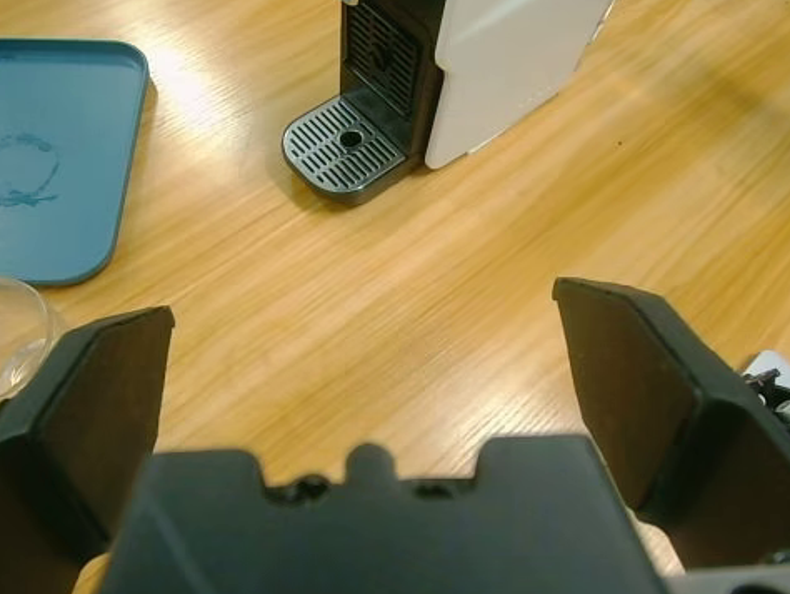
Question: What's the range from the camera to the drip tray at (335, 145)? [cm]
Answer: 39.0 cm

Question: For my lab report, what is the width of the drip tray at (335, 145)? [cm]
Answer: 8.8 cm

